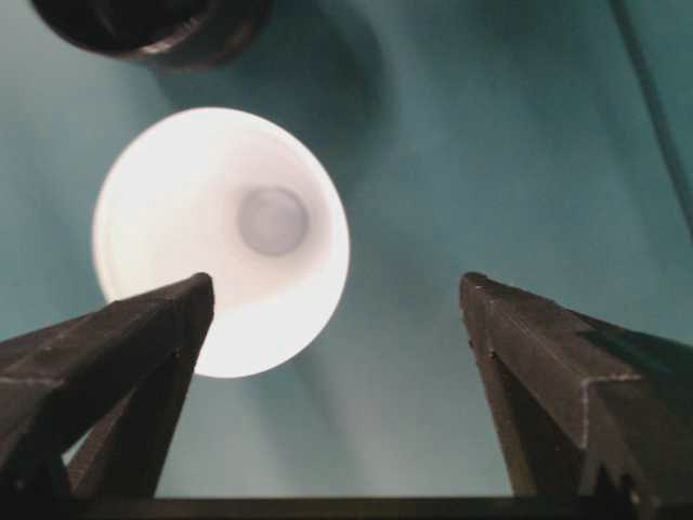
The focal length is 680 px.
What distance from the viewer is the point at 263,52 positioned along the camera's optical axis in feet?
0.868

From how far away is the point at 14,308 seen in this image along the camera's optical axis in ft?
0.955

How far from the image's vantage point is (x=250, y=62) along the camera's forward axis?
265mm

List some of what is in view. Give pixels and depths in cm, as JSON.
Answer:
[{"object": "paper cup", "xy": [222, 239], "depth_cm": 27.0}, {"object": "holder", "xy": [153, 26], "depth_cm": 25.9}]

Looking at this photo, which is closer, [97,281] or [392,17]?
[392,17]

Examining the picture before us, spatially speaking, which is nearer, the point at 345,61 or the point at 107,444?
the point at 107,444

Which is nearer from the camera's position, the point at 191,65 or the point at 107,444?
the point at 107,444

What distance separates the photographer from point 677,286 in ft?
0.878

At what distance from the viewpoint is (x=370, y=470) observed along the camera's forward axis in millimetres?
291

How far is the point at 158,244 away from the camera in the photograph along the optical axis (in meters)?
0.243

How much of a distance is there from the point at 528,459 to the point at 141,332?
57 millimetres

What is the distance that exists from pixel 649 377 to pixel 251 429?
24.0 cm

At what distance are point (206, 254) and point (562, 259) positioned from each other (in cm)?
14.0

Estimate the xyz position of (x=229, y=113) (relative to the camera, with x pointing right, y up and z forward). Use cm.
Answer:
(-3.9, 5.4, 20.3)

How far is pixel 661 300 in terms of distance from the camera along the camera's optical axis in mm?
269

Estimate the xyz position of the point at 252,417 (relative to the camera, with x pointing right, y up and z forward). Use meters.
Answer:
(-0.046, -0.054, 0.290)

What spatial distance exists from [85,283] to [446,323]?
0.153 m

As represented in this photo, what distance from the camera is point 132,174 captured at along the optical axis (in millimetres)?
223
